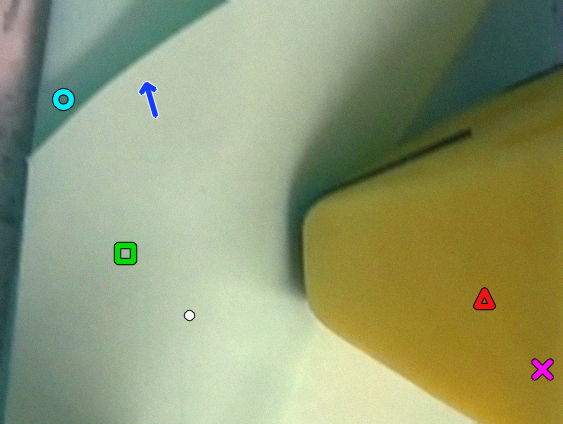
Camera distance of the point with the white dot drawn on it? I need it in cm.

approximately 9 centimetres

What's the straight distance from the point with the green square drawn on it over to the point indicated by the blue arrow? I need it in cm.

approximately 2 centimetres

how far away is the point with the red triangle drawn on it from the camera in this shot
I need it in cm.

approximately 9 centimetres

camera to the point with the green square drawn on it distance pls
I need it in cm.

approximately 9 centimetres

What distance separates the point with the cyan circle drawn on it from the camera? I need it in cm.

approximately 8 centimetres

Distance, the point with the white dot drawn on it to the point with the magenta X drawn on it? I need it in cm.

approximately 4 centimetres

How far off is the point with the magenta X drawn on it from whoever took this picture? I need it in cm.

approximately 9 centimetres

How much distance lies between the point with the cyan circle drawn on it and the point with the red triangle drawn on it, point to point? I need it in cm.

approximately 5 centimetres

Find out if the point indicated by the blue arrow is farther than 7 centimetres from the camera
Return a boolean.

true

